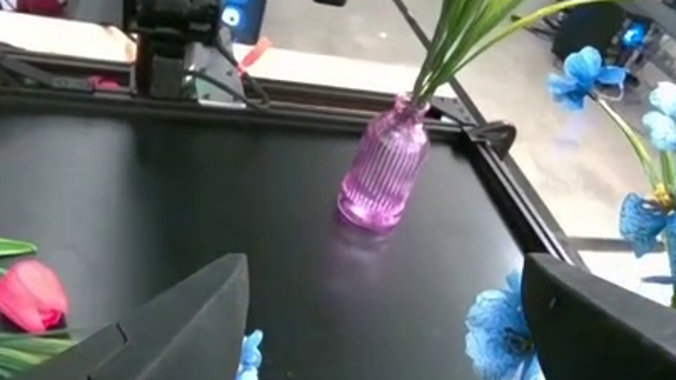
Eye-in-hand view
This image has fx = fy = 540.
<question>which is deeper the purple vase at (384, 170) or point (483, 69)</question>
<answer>point (483, 69)</answer>
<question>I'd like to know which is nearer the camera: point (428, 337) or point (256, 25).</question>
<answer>point (428, 337)</answer>
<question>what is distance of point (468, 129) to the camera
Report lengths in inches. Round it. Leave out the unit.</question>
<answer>26</answer>
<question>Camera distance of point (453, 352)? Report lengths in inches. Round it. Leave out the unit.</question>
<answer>17</answer>
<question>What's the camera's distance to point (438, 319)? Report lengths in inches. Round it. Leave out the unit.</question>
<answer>18</answer>
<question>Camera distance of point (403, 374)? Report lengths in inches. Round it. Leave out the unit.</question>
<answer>16</answer>
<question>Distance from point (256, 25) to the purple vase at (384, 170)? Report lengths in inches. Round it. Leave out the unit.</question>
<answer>72</answer>
